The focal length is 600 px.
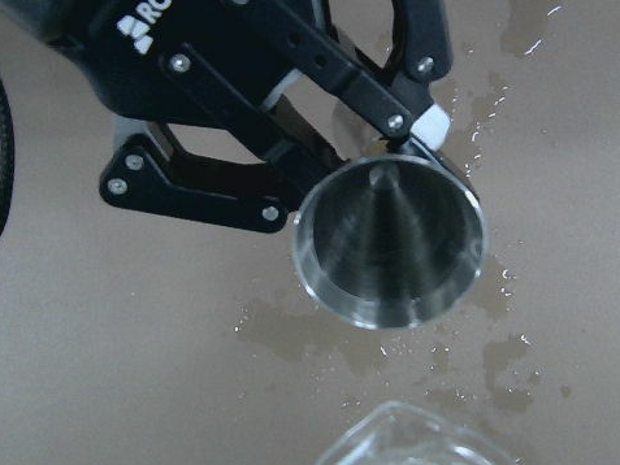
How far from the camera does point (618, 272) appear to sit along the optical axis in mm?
367

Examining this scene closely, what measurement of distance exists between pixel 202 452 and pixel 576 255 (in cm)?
28.0

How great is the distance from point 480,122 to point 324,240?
229 millimetres

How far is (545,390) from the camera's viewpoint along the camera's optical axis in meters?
0.389

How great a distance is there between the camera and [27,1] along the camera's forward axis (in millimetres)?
151

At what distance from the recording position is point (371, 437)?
15.99 inches

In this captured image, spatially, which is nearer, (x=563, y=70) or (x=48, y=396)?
(x=563, y=70)

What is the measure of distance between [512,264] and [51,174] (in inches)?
11.51

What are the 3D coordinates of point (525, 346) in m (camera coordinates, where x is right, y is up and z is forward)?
(0.140, -0.074, 0.383)

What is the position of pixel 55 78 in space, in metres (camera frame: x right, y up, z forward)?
(-0.152, 0.092, 0.368)

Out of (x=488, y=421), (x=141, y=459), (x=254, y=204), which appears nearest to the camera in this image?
(x=254, y=204)

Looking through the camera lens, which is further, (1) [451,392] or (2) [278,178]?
(1) [451,392]

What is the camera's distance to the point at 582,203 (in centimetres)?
35.9

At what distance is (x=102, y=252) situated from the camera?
39.1cm

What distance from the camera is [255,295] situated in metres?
0.390

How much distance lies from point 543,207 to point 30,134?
12.50 inches

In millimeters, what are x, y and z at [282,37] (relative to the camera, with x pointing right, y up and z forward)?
(-7, 54, 165)

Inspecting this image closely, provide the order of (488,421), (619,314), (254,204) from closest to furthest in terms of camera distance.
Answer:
(254,204) < (619,314) < (488,421)

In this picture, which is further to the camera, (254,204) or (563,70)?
(563,70)

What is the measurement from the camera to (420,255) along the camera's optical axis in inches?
6.38

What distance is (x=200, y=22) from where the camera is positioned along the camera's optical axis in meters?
0.167

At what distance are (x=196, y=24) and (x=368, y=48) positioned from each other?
19.9 cm

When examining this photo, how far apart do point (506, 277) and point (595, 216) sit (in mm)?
66
